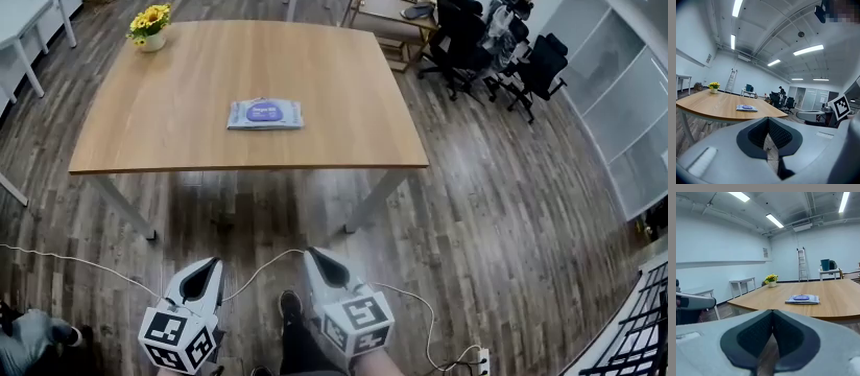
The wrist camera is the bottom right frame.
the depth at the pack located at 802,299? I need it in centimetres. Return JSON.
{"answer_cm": 52}

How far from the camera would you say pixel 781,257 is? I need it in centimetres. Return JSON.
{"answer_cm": 468}

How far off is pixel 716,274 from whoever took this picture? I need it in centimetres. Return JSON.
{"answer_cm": 241}

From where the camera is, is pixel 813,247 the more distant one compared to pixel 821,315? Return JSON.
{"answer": true}

